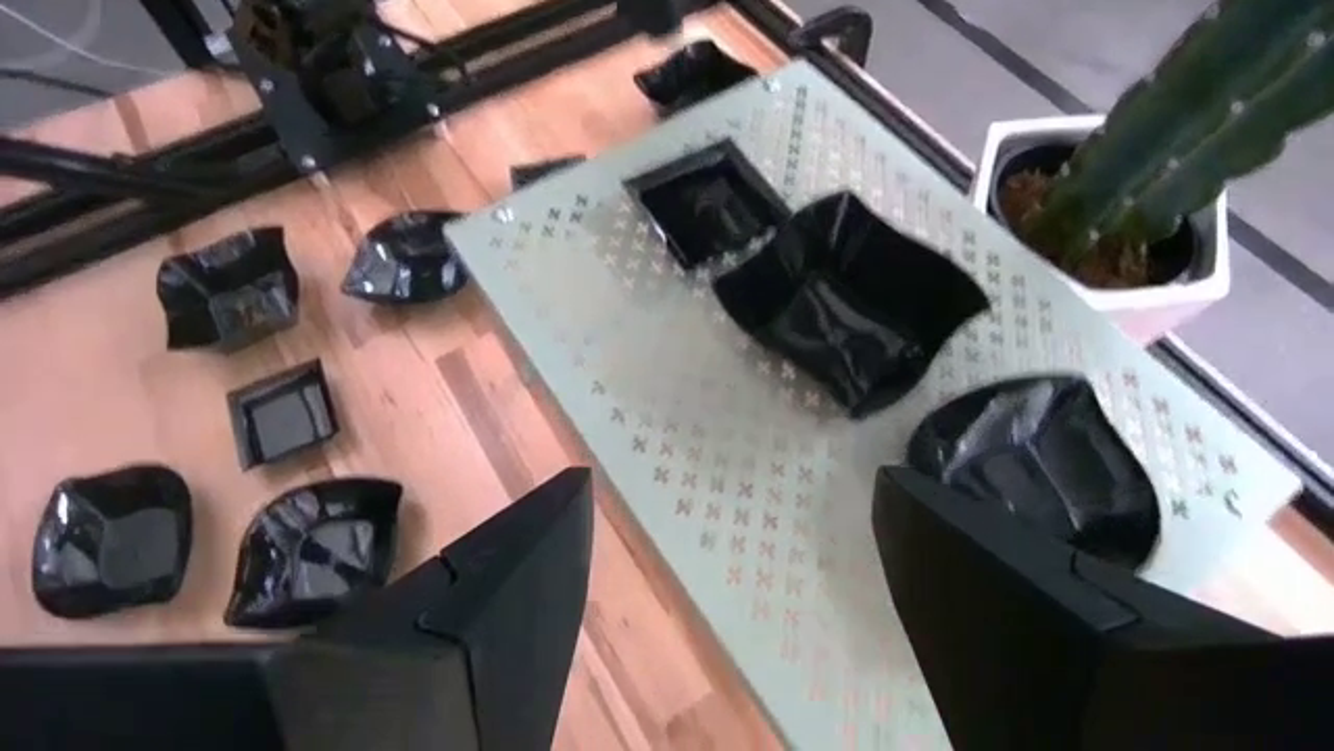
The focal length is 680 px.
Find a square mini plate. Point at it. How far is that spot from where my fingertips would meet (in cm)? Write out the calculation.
Where the fingertips would meet: at (744, 490), depth ≈ 10.9 cm
Square mini plate: at (284, 420), depth ≈ 43.7 cm
Forward = object depth - fingertip depth = 43.7 - 10.9 = 32.8 cm
Right of the fingertips ≈ -26.8 cm
Down from the fingertips ≈ 1.1 cm
Total distance = √(forward² + right² + down²) = √(32.8² + (-26.8)² + 1.1²) = 42.4 cm
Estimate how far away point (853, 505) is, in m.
0.265
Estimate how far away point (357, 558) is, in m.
0.384
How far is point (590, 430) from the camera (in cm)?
28.1
